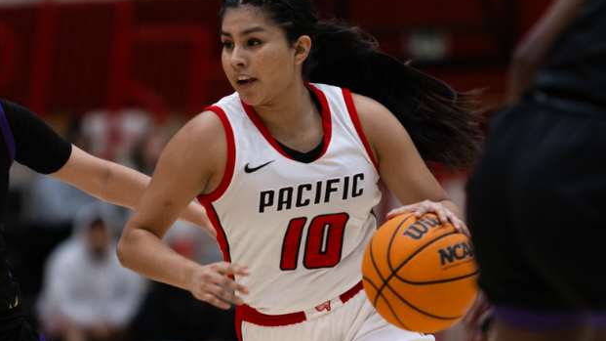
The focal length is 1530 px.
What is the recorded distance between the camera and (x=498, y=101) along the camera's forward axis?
15854 millimetres

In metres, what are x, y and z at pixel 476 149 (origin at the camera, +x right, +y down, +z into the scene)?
(0.85, -0.10, 7.50)

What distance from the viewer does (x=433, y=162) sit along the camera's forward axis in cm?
753

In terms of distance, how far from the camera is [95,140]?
16.0 metres

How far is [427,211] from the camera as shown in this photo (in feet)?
19.8

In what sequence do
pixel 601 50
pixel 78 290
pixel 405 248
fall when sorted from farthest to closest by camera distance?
pixel 78 290 > pixel 405 248 > pixel 601 50

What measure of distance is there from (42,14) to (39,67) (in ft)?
2.43

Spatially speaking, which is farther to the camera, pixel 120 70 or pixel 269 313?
pixel 120 70

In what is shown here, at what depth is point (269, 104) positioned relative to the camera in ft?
21.8

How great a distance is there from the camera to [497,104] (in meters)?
15.7

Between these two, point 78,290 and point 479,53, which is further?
point 479,53

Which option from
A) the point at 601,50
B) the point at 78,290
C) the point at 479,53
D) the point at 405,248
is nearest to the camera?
the point at 601,50

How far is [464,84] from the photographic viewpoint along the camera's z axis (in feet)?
50.8

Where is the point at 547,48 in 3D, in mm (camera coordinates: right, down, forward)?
(639, -318, 4000)

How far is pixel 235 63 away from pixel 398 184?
0.94 meters

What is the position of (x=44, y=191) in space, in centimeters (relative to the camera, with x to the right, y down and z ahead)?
(-266, 22, 1571)

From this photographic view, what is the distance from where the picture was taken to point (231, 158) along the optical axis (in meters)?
6.29

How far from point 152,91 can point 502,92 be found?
14.1 feet

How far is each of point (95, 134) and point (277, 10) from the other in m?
9.90

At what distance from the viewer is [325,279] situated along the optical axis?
6611 mm

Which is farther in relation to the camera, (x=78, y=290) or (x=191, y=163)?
(x=78, y=290)

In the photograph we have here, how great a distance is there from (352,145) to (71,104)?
1112 centimetres

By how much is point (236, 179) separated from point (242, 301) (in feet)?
2.93
